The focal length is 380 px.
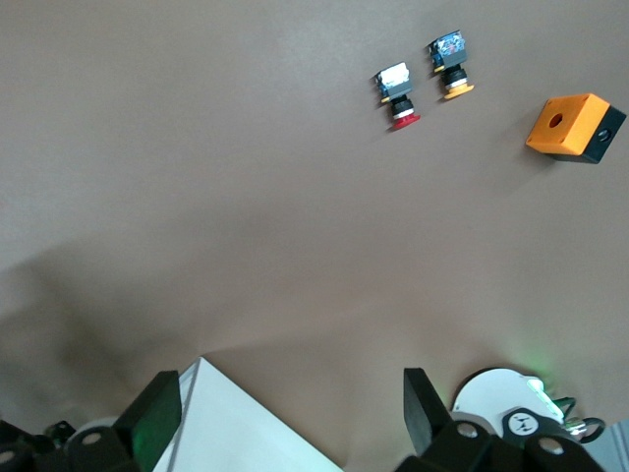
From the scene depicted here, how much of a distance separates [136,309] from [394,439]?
0.496m

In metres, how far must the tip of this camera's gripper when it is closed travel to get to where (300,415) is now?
0.529

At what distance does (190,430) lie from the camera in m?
0.433

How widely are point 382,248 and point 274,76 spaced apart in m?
0.287

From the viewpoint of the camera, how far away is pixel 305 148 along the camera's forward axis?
1.714ft

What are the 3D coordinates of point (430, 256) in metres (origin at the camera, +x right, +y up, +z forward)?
(0.178, -0.029, 0.593)

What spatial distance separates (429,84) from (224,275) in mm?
396

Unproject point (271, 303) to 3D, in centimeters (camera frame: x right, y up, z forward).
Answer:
(-6.8, -9.9, 57.6)

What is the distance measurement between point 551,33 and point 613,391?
0.659m

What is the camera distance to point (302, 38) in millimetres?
485

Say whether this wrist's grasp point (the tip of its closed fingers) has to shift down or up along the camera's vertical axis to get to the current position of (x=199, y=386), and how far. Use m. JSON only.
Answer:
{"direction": "down", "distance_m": 0.142}

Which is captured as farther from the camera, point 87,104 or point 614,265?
point 614,265

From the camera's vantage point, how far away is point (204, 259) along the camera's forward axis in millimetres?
543

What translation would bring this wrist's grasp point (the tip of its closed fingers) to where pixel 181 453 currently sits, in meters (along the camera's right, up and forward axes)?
(-0.131, -0.167, 0.232)

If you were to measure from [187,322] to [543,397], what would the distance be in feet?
2.008

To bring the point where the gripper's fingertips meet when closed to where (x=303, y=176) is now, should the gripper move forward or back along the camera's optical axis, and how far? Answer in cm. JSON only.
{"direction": "forward", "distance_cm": 36.8}

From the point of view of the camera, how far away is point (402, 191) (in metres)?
0.558

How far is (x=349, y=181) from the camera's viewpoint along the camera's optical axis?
543mm

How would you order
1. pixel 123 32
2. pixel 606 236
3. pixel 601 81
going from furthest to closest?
pixel 606 236 → pixel 601 81 → pixel 123 32

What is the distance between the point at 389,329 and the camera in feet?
2.026

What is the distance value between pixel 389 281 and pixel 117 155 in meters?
0.425

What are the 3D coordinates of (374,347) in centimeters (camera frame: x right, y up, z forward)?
(9.5, -18.0, 62.3)

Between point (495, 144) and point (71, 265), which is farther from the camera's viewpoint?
point (495, 144)

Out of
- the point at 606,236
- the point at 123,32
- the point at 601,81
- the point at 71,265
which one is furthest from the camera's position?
the point at 606,236

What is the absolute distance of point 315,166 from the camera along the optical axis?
531 mm

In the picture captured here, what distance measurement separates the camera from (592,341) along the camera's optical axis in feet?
2.244

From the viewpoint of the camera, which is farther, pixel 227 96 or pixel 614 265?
pixel 614 265
